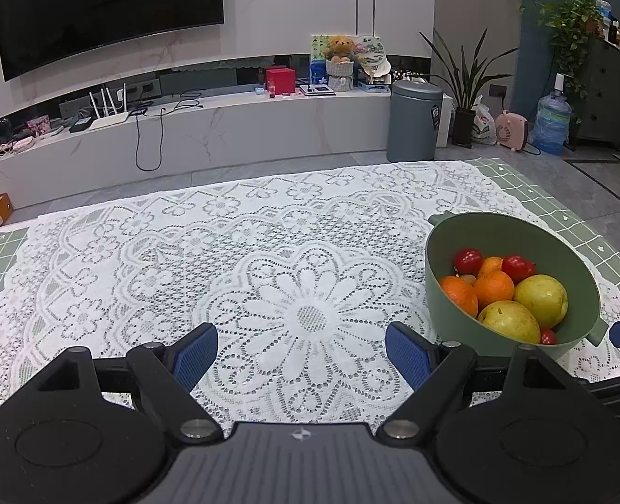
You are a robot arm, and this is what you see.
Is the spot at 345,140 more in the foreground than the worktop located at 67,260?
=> no
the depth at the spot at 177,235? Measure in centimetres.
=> 46.6 cm
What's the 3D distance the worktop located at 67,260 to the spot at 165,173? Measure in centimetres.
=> 121.1 cm
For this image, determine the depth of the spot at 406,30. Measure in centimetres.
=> 160.4 cm
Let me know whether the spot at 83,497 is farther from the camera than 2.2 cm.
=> yes
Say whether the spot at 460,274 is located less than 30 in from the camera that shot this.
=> yes
